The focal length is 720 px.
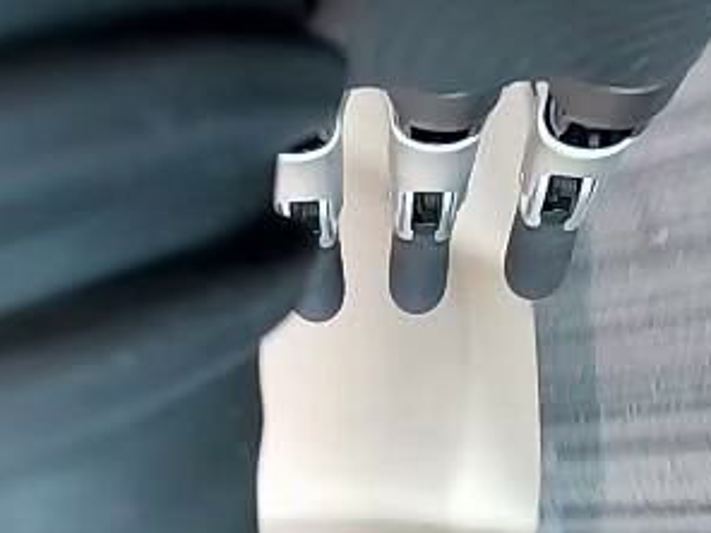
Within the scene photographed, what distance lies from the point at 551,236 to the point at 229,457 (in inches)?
4.40

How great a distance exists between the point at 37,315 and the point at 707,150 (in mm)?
643

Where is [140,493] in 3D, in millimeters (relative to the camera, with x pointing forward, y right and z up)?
(58, -18, -19)

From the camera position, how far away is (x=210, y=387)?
0.061 m

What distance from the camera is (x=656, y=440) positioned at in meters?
0.564

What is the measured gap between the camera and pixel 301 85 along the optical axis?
0.059 m

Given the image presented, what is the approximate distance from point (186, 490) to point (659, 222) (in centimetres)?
61.5

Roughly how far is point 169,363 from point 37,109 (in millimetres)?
20

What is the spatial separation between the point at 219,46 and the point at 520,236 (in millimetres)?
121

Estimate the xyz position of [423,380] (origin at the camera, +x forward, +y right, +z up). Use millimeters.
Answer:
(383, 36, -61)

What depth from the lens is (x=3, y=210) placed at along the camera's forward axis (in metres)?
0.046

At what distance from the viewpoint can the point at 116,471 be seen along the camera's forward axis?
5.6cm

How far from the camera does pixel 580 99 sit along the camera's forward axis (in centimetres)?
11.4

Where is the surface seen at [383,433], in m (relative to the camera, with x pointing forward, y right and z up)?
(0.348, 0.013, -0.082)

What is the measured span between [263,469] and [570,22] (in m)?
0.275

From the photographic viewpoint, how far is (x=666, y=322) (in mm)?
585

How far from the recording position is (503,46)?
8.1 centimetres

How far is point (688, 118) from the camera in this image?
0.624 metres
